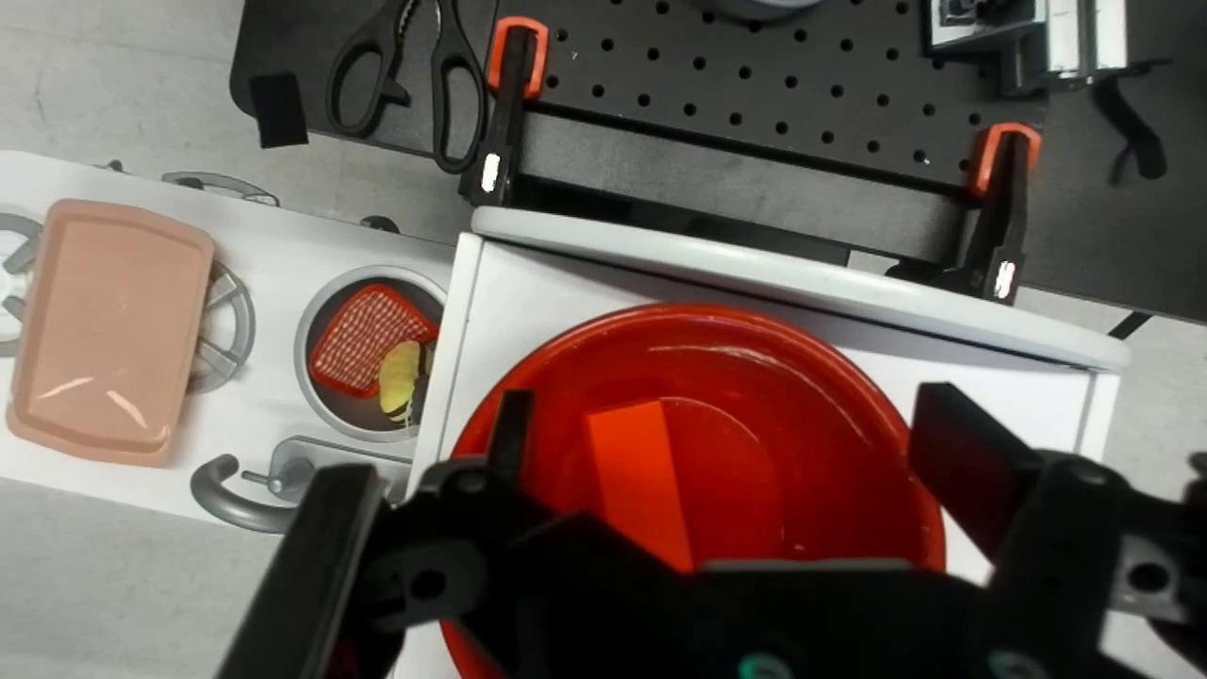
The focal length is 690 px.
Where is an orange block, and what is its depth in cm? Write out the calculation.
Position in the image: (630, 439)
Endpoints: (603, 500), (677, 485)
Span in the image = sqrt((677 - 603)**2 + (500 - 485)**2) = 76 px
Real span ~ 2.7 cm
Depth = focal length * real span / span in the image = 690 * 2.7 / 76 = 24.5 cm
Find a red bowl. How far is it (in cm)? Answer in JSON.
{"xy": [802, 491], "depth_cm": 25.1}
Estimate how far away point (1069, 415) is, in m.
0.266
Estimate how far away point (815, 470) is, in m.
0.244
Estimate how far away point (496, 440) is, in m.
0.130
